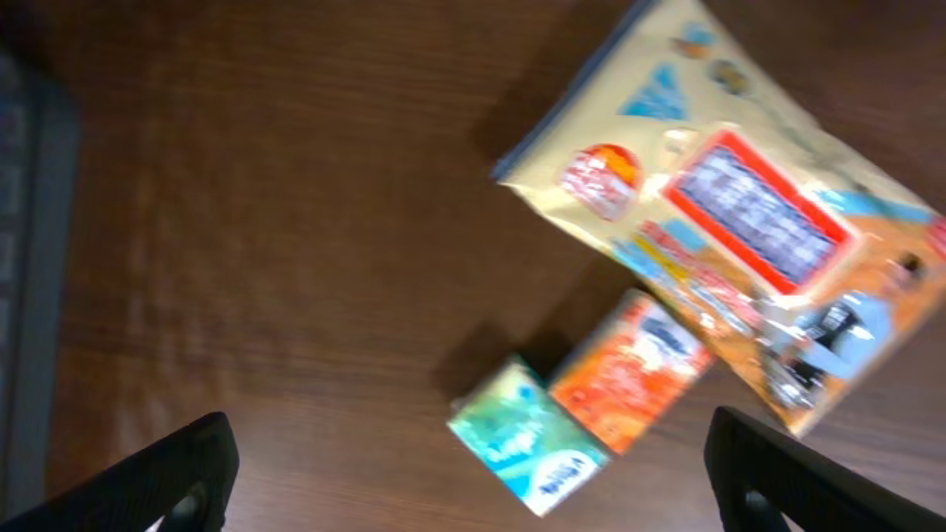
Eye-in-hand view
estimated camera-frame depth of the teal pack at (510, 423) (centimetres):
26
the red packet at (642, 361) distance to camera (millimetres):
252
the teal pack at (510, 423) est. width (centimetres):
5
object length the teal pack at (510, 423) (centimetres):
8
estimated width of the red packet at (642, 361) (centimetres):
7
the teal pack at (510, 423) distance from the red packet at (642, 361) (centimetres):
8
